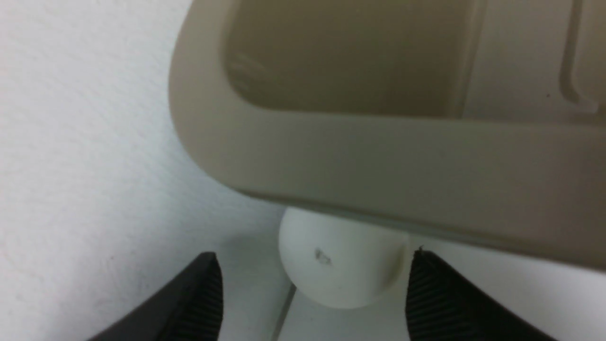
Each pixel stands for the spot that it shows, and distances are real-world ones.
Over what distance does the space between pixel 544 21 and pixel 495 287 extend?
0.324 ft

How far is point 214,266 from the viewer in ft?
0.357

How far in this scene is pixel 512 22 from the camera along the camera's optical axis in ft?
0.530

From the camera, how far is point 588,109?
0.448ft

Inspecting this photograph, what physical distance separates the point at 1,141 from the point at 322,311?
0.346 feet

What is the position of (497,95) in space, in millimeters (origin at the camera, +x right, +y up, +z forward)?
(68, 28, 152)

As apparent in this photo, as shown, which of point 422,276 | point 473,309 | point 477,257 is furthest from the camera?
point 477,257

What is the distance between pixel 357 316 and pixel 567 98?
99mm

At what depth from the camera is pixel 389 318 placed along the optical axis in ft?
0.447

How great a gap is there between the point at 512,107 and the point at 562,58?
0.024 metres

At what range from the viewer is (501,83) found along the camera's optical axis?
0.504 feet

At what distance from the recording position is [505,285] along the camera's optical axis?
0.405ft

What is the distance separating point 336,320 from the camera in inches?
5.63

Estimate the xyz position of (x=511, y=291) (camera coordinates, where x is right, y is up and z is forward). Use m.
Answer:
(0.058, -0.033, 0.122)

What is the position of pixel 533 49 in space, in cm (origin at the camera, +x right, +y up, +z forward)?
(8.1, 4.5, 15.3)

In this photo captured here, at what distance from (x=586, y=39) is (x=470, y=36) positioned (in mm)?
38

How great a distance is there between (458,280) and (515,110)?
77 millimetres

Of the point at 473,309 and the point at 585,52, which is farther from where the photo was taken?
the point at 585,52

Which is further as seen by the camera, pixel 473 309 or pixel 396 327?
pixel 396 327

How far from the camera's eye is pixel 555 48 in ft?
0.492

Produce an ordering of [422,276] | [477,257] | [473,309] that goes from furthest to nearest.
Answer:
[477,257] → [422,276] → [473,309]

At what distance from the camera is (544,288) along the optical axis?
0.390 ft

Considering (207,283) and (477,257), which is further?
(477,257)
